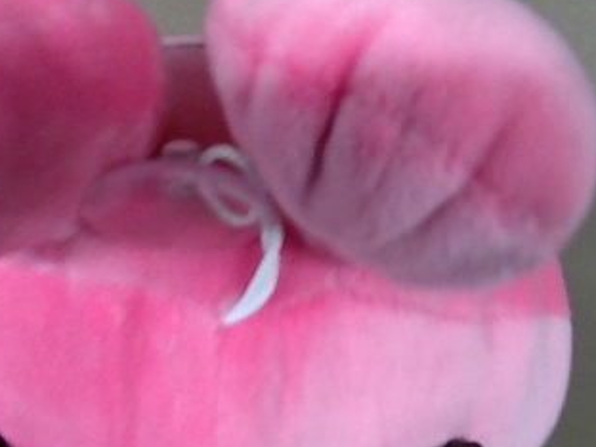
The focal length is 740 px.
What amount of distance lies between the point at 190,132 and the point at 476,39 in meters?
0.047

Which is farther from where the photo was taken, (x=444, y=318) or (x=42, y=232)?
(x=444, y=318)

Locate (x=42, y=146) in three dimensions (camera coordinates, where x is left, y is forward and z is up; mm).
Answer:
(36, 102, 11)

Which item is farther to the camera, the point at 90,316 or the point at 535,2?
the point at 535,2

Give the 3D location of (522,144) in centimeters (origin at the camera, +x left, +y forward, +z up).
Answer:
(-3.3, 10.7, 1.2)

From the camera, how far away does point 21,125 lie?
9.8 cm

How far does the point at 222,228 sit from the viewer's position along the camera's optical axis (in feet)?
0.397

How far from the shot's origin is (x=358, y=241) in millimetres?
113

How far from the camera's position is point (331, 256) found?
0.413 ft

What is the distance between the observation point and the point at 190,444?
0.414ft

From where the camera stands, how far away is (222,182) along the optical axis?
0.393 feet

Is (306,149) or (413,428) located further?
(413,428)

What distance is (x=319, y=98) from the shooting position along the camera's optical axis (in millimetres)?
103

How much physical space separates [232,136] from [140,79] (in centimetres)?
1.8

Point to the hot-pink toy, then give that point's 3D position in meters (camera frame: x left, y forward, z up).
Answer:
(222, 377), at (0.012, 0.122, -0.025)

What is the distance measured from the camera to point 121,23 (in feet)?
0.364

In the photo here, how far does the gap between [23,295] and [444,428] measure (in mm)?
83

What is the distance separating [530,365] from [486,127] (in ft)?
0.226
